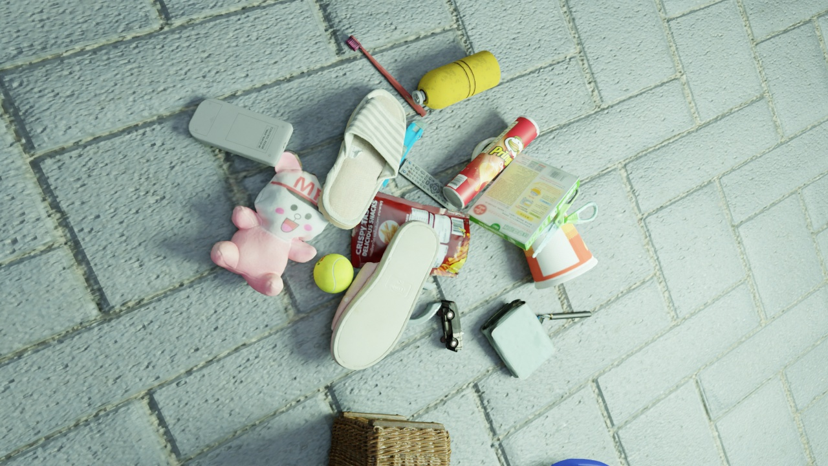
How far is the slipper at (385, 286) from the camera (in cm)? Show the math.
Opposite edges: (419, 222), (345, 368)
Physical size parallel to the image plane ~ 27.3 cm
Size in the image = sqrt((419 - 345)**2 + (368 - 222)**2) = 164 px
Focal length ~ 590 px
Distance = focal length * physical size / size in the image = 590 * 27.3 / 164 = 98.2 cm
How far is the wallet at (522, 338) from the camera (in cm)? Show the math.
Opposite edges: (499, 309), (540, 366)
Physical size parallel to the image plane ~ 13.2 cm
Size in the image = sqrt((540 - 499)**2 + (366 - 309)**2) = 70 px
Distance = focal length * physical size / size in the image = 590 * 13.2 / 70 = 111.3 cm
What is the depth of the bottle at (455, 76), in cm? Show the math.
Opposite edges: (414, 98), (498, 63)
Physical size parallel to the image plane ~ 16.6 cm
Size in the image = sqrt((498 - 414)**2 + (98 - 63)**2) = 91 px
Distance = focal length * physical size / size in the image = 590 * 16.6 / 91 = 107.6 cm
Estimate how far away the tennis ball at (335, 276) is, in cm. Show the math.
Opposite edges: (313, 273), (353, 273)
Physical size parallel to the image plane ~ 6.7 cm
Size in the image = 353 - 313 = 40 px
Distance = focal length * physical size / size in the image = 590 * 6.7 / 40 = 98.8 cm
